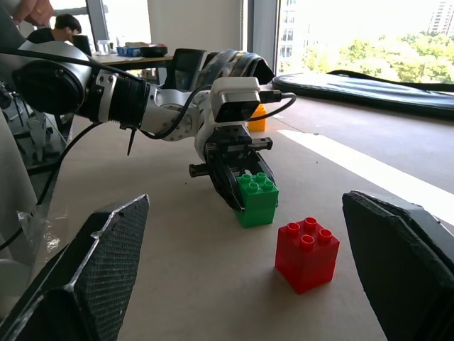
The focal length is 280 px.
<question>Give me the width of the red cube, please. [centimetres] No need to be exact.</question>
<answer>Approximately 5 cm.</answer>
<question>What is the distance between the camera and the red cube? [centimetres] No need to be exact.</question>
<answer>Approximately 18 cm.</answer>
